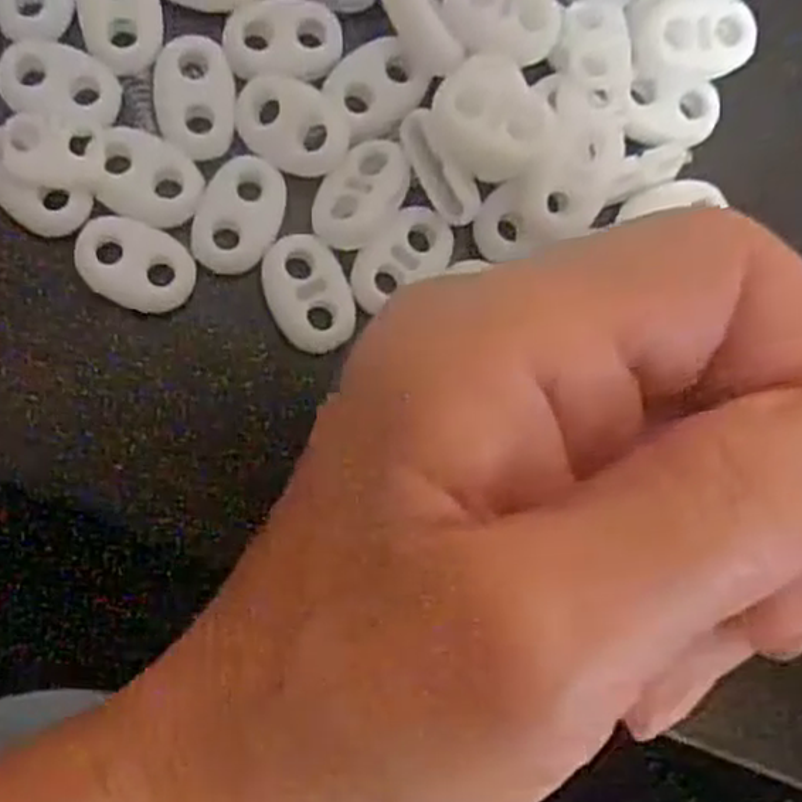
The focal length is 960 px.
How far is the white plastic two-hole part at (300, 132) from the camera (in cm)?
17.9
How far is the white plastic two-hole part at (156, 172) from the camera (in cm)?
17.6
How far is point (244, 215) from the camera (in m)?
0.177
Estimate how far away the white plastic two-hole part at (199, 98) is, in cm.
17.8
